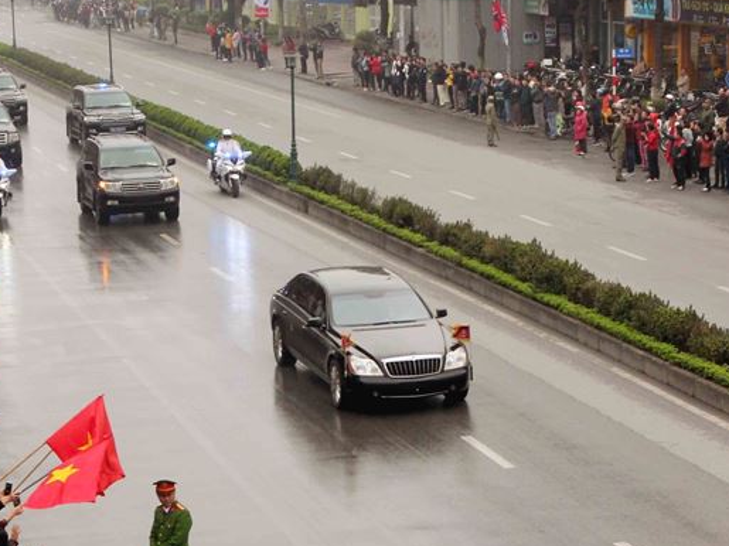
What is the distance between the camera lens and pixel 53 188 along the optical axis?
50.6m

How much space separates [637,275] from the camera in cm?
3550

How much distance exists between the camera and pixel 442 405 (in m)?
26.5

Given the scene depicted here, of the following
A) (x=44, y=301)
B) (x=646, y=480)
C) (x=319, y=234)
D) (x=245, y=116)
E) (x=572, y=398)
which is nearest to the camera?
(x=646, y=480)

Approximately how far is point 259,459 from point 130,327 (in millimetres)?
8716

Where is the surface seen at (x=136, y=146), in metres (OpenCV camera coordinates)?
(-5.21, -2.90, 45.57)

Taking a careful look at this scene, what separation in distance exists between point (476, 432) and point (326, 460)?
218 centimetres

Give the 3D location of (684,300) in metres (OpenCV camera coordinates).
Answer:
(5.32, 0.46, 32.99)

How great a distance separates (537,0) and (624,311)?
4897cm

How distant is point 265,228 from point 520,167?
34.4 feet

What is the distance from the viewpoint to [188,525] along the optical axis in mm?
18033

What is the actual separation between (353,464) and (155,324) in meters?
9.42

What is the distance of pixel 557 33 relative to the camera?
7911 centimetres

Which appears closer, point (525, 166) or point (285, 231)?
point (285, 231)

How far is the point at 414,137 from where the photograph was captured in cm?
5906

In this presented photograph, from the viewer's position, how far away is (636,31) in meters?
72.0

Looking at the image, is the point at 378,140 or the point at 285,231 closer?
the point at 285,231

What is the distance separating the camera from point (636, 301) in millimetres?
29262

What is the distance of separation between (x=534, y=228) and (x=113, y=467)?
24193 millimetres

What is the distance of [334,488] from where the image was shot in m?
22.6

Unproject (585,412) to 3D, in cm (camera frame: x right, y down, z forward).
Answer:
(288, 182, 2594)

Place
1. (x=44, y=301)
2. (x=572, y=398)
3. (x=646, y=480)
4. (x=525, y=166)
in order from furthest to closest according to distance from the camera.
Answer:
(x=525, y=166), (x=44, y=301), (x=572, y=398), (x=646, y=480)

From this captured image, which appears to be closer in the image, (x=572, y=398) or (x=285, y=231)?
(x=572, y=398)
